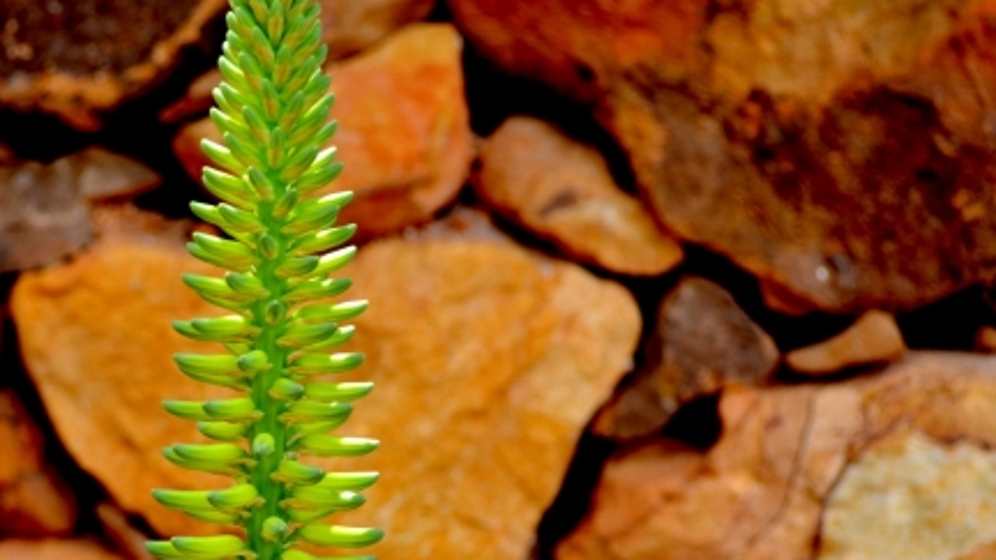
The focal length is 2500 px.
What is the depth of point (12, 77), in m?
0.991
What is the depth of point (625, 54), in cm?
100.3
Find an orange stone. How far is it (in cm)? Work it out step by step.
Pixel: (390, 127)
Endpoints: (192, 176), (464, 95)
Span in the image = sqrt((464 - 192)**2 + (176 - 95)**2) = 284 px
Actual span ~ 11.3 cm
Depth = focal length * actual span / span in the image = 2500 * 11.3 / 284 = 99.5 cm
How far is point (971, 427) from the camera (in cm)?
101.6
